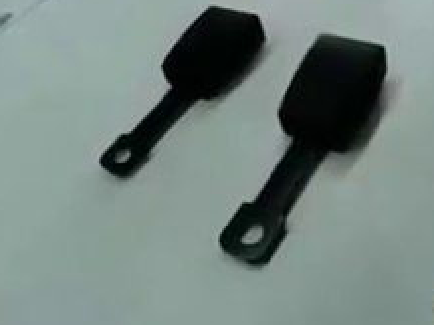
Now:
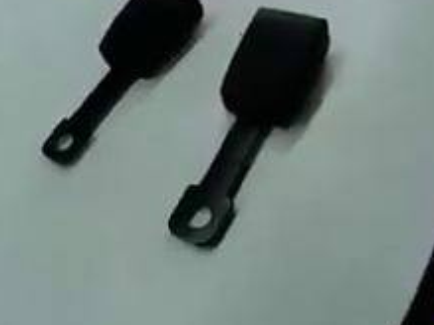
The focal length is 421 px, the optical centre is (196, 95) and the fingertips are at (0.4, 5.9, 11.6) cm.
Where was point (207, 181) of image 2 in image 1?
[260, 199]
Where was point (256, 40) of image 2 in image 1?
[315, 65]
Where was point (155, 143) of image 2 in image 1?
[212, 161]
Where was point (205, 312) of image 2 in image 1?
out of view
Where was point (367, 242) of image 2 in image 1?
[416, 265]
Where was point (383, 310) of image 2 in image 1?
out of view
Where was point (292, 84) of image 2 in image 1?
[350, 109]
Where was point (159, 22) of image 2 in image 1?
[221, 45]
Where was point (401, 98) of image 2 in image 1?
out of view
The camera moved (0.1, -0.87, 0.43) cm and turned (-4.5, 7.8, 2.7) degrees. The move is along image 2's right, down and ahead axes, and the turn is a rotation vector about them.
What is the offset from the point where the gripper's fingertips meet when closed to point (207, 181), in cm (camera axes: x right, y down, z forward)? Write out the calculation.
Same point in image 1: (260, 199)
Lens distortion: too large to triangulate
Depth: about 23.0 cm
Right of the camera = (x - centre x) * depth / focal length = (207 - 196) * 23.0 / 421 = 0.6 cm
Down from the camera = (y - centre y) * depth / focal length = (181 - 95) * 23.0 / 421 = 4.7 cm
From the fingertips = (right, down, depth) - fingertips = (0.6, 4.7, 23.0) - (0.4, 5.9, 11.6) = (0.2, -1.2, 11.4) cm
Between the fingers? no
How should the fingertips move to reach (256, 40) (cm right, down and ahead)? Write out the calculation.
Same point in image 1: (315, 65)
Lens distortion: too large to triangulate
Depth: about 25.6 cm
Right of the camera = (x - centre x) * depth / focal length = (256 - 196) * 25.6 / 421 = 3.6 cm
Down from the camera = (y - centre y) * depth / focal length = (40 - 95) * 25.6 / 421 = -3.3 cm
From the fingertips = (right, down, depth) - fingertips = (3.6, -3.3, 25.6) - (0.4, 5.9, 11.6) = (3.2, -9.2, 14.0) cm
Between the fingers? no
